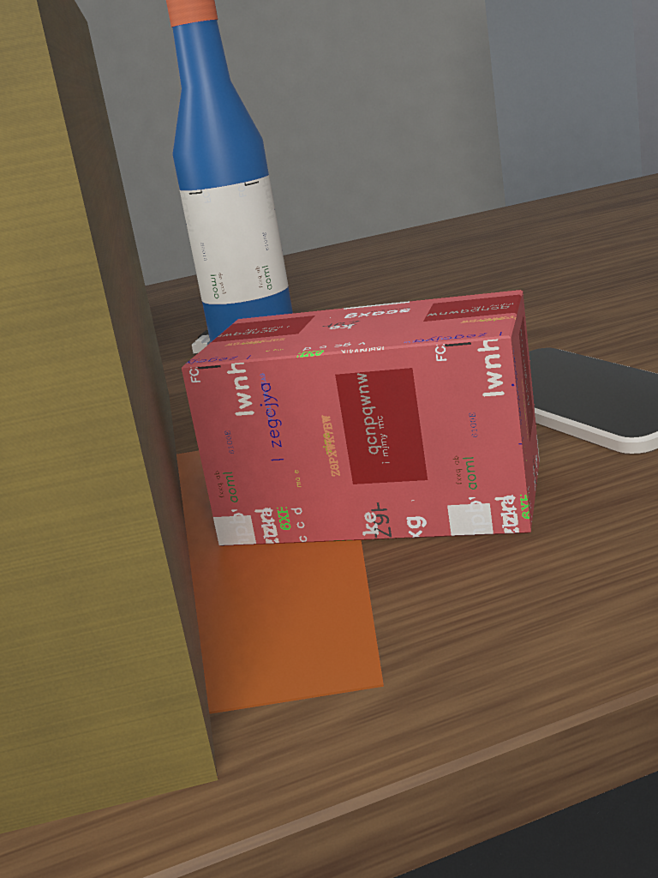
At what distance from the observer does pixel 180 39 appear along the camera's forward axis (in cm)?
65.9

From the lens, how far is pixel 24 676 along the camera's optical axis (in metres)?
0.269

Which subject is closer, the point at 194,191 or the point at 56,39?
the point at 56,39

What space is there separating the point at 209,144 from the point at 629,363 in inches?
11.52

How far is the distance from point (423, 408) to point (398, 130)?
3255mm

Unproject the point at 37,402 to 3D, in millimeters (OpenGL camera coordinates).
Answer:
(-69, 9, -248)

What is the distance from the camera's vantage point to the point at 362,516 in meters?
0.410

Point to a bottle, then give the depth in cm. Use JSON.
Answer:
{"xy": [224, 180], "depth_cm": 66.9}

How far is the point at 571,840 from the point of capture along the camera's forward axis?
56.01 inches

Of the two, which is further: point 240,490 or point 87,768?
point 240,490

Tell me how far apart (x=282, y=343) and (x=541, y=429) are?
0.151m

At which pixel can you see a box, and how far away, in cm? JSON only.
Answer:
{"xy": [369, 423], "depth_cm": 39.5}

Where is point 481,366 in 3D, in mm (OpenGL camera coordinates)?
(55, 26, -377)

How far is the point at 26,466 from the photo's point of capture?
0.827 feet

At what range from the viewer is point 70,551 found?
261 mm

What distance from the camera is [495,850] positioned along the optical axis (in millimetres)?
1427

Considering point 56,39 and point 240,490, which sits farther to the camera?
point 240,490

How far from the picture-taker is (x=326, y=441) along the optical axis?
40.2 cm

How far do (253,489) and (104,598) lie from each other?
6.09 inches
